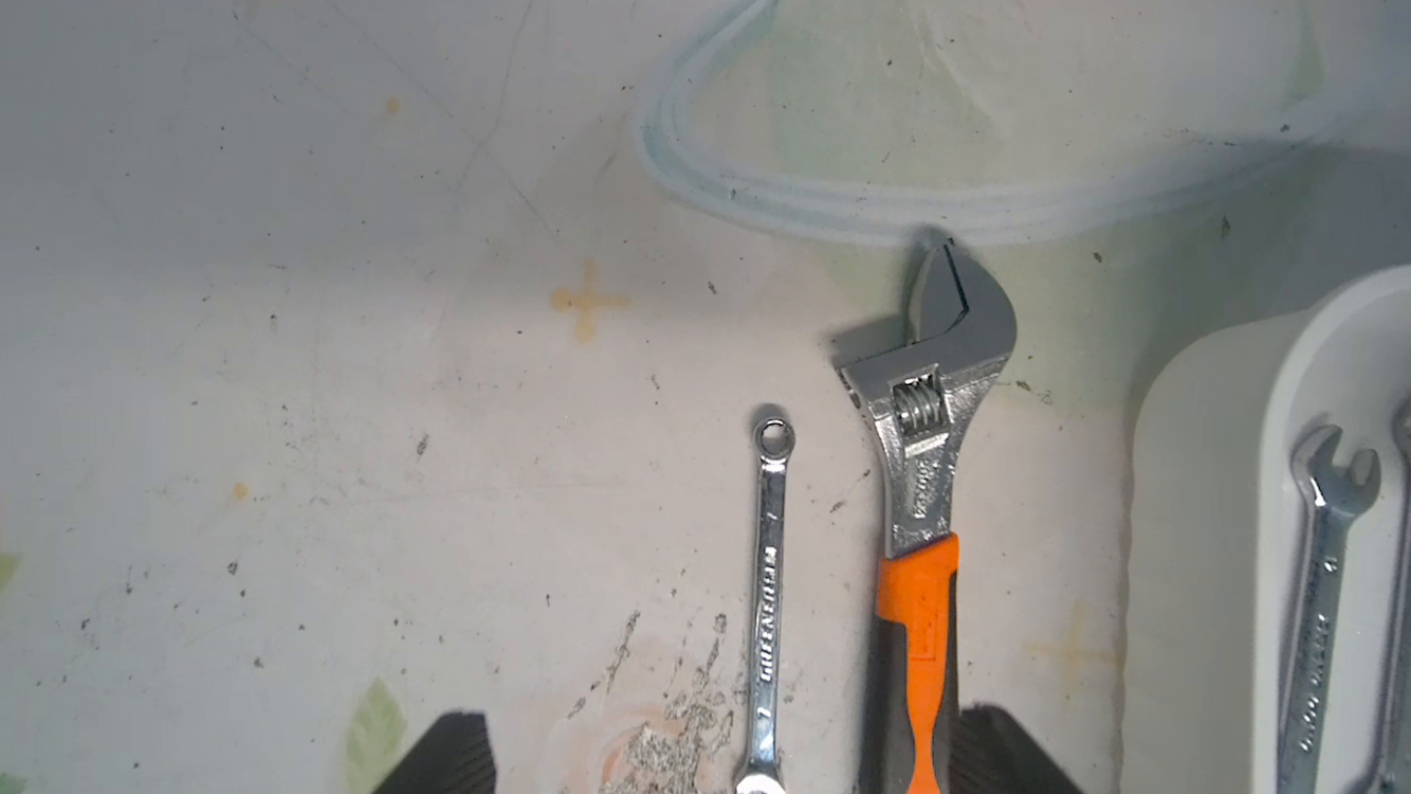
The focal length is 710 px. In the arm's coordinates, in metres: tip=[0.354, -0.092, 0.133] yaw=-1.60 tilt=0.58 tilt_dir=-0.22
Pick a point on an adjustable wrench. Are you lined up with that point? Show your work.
Adjustable wrench: at (921, 388)
Going straight down, the gripper lands at: (673, 526)
Error right in the picture: about 0.075 m
Error up in the picture: about 0.039 m
Picture right, in the arm's axes = (cos(yaw), sin(yaw)) = (cos(-1.60), sin(-1.60)) = (-0.029, -1.000)
Picture up, in the arm's axes = (-sin(yaw), cos(yaw)) = (1.000, -0.029)
Move = error right * picture right + error up * picture up = 0.075 * (-0.029, -1.000) + 0.039 * (1.000, -0.029) = (0.037, -0.076) m
Target = tip + move = (0.354, -0.092) + (0.037, -0.076) = (0.391, -0.168) m
Distance to move = sqrt(0.037^2 + (-0.076)^2) = 0.085 m
Lined up (within 0.02 m)? 0.085 >= 0.02, so no
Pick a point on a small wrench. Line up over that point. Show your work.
Small wrench: at (758, 785)
Going straight down, the gripper lands at: (673, 526)
Error right in the picture: about 0.026 m
Error up in the picture: about -0.071 m
Picture right, in the arm's axes = (cos(yaw), sin(yaw)) = (cos(-1.60), sin(-1.60)) = (-0.029, -1.000)
Picture up, in the arm's axes = (-sin(yaw), cos(yaw)) = (1.000, -0.029)
Move = error right * picture right + error up * picture up = 0.026 * (-0.029, -1.000) + (-0.071) * (1.000, -0.029) = (-0.072, -0.024) m
Target = tip + move = (0.354, -0.092) + (-0.072, -0.024) = (0.282, -0.116) m
Distance to move = sqrt((-0.072)^2 + (-0.024)^2) = 0.076 m
Lined up before the move (within 0.02 m)? 0.076 >= 0.02, so no
